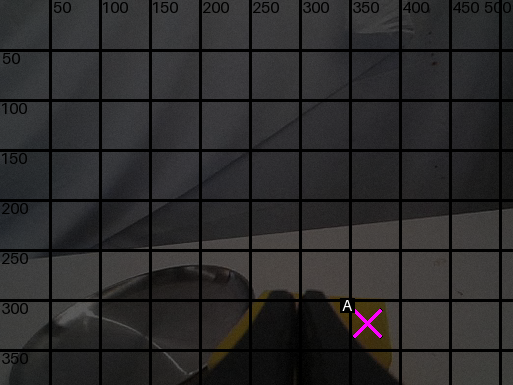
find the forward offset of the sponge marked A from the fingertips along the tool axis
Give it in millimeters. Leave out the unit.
235
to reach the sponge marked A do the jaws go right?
yes
